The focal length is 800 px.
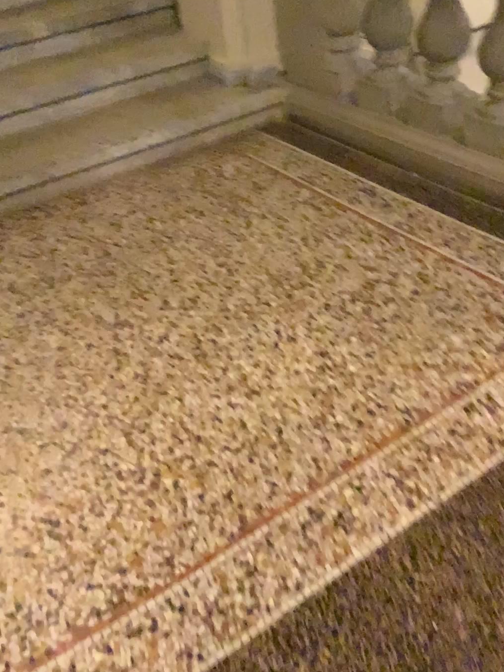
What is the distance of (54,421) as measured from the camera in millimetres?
1904

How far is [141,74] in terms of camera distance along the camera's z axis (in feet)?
10.5

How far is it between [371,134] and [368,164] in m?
0.12

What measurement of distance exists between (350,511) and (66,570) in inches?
21.7

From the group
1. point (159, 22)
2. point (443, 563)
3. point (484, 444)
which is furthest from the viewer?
point (159, 22)

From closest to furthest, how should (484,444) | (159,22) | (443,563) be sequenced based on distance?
(443,563) → (484,444) → (159,22)

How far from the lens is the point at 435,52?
8.21ft

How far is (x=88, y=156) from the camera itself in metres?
2.87

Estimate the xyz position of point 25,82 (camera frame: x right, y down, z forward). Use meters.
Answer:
(-0.89, -1.00, 3.11)

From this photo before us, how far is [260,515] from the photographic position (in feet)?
5.27

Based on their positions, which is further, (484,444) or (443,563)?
(484,444)

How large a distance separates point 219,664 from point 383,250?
1.36m

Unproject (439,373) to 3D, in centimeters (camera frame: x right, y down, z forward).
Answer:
(45, 9, 189)

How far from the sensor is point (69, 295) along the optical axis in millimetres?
2353

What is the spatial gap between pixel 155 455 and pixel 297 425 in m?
0.32

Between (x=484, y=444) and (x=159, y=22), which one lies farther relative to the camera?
(x=159, y=22)

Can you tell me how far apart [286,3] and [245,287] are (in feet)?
4.42

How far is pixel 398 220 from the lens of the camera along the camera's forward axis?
2502mm

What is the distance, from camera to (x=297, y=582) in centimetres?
147

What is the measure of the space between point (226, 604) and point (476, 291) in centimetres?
112

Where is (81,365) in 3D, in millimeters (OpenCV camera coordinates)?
(-437, 75, 2071)

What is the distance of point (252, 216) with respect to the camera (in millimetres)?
2631
